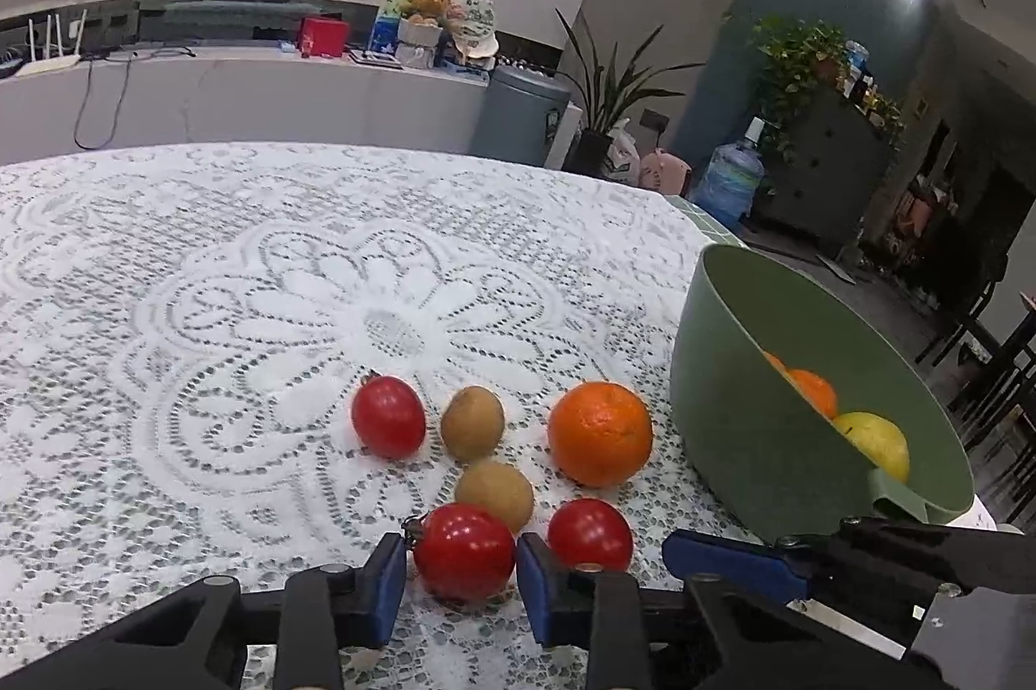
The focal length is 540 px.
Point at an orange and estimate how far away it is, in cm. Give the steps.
Pixel: (600, 437)
Edges: (600, 381), (600, 487)
Apparent size = 487 - 381 = 106 px
True size ~ 4.2 cm
Distance from the camera = focal length * true size / apparent size = 540 * 4.2 / 106 = 21.4 cm
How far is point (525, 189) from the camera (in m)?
0.466
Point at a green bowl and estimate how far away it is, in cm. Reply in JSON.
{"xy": [759, 443], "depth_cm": 18.6}
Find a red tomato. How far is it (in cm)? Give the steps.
Pixel: (585, 531)
Edges: (548, 529), (632, 536)
Apparent size = sqrt((632 - 548)**2 + (536 - 529)**2) = 84 px
True size ~ 2.9 cm
Distance from the camera = focal length * true size / apparent size = 540 * 2.9 / 84 = 18.6 cm
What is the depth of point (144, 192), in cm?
29.9
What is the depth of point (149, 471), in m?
0.165
